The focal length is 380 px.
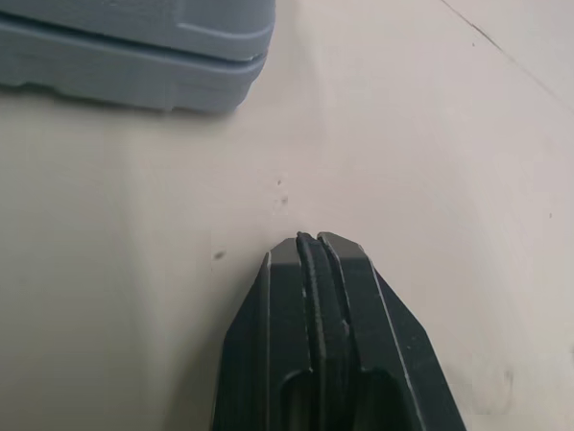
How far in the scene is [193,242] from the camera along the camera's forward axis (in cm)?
9.2

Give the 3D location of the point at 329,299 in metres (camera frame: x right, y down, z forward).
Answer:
(0.007, 0.014, 0.065)

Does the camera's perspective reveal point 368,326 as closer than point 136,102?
Yes

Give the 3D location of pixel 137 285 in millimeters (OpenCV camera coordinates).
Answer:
(-33, 15, 83)

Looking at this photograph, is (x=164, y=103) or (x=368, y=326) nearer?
(x=368, y=326)

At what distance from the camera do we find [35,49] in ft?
0.25

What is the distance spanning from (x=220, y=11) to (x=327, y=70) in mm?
62

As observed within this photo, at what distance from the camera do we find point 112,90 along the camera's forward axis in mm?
89

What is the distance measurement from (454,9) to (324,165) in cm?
14.4

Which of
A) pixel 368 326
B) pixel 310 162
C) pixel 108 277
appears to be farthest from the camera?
pixel 310 162

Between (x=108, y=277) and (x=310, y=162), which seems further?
(x=310, y=162)

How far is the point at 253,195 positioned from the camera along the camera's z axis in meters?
0.10

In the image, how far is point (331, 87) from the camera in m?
0.13

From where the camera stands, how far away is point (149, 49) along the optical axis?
0.268 feet

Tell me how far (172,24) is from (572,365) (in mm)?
146

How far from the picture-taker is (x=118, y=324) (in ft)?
0.26

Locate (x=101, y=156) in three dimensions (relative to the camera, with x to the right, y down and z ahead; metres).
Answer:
(-0.045, -0.014, 0.092)

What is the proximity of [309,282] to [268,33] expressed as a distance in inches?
2.24

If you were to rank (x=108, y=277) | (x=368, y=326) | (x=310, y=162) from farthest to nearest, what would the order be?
(x=310, y=162)
(x=108, y=277)
(x=368, y=326)

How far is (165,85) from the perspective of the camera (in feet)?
0.29

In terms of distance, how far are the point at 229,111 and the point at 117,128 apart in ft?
0.10

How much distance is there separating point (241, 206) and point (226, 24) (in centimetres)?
4.3

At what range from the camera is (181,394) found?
0.253ft
